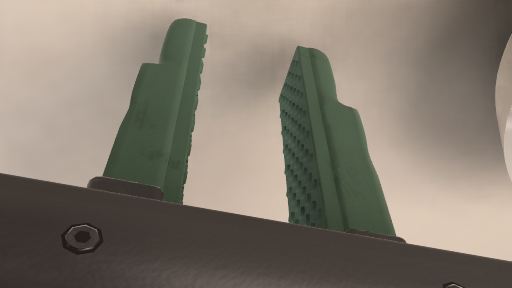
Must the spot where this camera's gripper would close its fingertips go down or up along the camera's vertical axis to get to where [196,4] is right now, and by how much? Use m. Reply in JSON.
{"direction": "up", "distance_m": 0.018}

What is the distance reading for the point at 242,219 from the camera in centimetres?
6.8

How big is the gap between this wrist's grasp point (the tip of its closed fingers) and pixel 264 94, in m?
0.024

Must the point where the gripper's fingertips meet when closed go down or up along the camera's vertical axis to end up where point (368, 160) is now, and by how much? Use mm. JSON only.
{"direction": "down", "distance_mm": 29}

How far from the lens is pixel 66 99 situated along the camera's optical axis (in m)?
0.173

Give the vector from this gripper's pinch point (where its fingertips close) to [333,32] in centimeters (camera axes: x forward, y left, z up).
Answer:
(0.7, -2.9, 1.1)

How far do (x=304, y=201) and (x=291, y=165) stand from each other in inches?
0.83

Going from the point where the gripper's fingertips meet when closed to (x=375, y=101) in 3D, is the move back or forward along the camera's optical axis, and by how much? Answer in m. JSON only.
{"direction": "forward", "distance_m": 0.024}

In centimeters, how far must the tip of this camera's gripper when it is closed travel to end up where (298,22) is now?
2.2

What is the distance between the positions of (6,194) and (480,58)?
153 millimetres

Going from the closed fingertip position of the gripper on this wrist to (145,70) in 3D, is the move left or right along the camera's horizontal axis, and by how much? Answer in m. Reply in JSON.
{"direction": "left", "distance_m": 0.022}

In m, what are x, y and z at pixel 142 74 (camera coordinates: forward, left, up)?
(0.112, 0.026, 0.016)

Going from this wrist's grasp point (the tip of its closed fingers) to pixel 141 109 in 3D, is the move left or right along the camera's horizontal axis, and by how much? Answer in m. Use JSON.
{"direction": "left", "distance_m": 0.021}

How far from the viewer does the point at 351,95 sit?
17.3 centimetres

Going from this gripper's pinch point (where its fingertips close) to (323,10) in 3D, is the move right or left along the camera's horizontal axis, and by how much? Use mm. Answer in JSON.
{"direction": "right", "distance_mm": 25}

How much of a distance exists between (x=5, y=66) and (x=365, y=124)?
128 millimetres

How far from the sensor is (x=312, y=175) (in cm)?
10.5

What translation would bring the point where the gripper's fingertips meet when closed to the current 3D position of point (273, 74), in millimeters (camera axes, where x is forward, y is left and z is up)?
(17, -9, -1)

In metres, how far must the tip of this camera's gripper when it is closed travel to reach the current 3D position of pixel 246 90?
0.022

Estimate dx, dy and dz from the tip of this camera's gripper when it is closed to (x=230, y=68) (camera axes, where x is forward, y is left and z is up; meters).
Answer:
(0.015, 0.005, 0.001)
